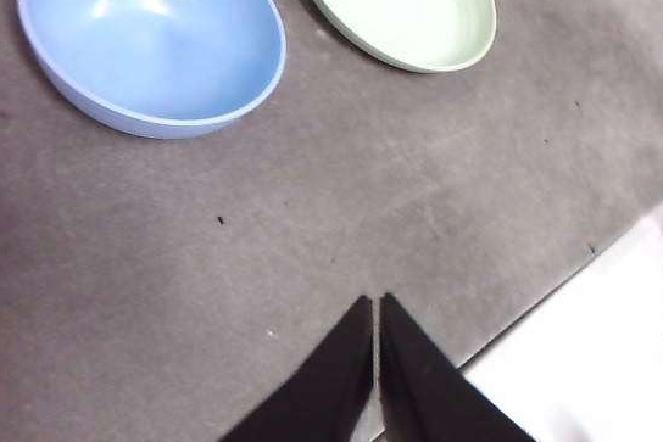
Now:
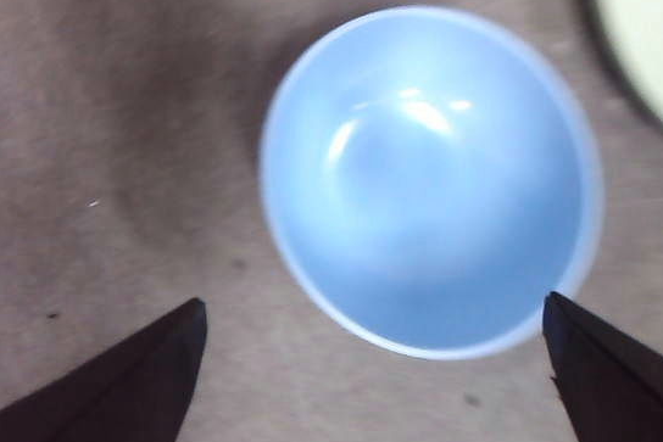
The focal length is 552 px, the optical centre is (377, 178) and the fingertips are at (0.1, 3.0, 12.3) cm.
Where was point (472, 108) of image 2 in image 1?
[195, 1]
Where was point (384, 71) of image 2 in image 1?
out of view
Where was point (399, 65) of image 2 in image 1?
out of view
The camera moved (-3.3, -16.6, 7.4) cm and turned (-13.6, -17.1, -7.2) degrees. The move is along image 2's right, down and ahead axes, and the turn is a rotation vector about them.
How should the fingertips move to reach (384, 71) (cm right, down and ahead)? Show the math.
In image 1: out of view, so can't triangulate
Estimated depth: about 24.8 cm
Right of the camera = (x - centre x) * depth / focal length = (384 - 377) * 24.8 / 552 = 0.3 cm
Down from the camera = (y - centre y) * depth / focal length = (71 - 178) * 24.8 / 552 = -4.8 cm
From the fingertips = (right, down, depth) - fingertips = (0.3, -4.8, 24.8) - (0.1, 3.0, 12.3) = (0.2, -7.8, 12.5) cm
Would closing now pinch that exact spot? no
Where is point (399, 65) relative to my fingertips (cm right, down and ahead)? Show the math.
In image 1: out of view, so can't triangulate
Estimated depth: about 24.8 cm
Right of the camera = (x - centre x) * depth / focal length = (399 - 377) * 24.8 / 552 = 1.0 cm
Down from the camera = (y - centre y) * depth / focal length = (65 - 178) * 24.8 / 552 = -5.1 cm
From the fingertips = (right, down, depth) - fingertips = (1.0, -5.1, 24.8) - (0.1, 3.0, 12.3) = (0.9, -8.1, 12.5) cm
Would closing now pinch that exact spot? no
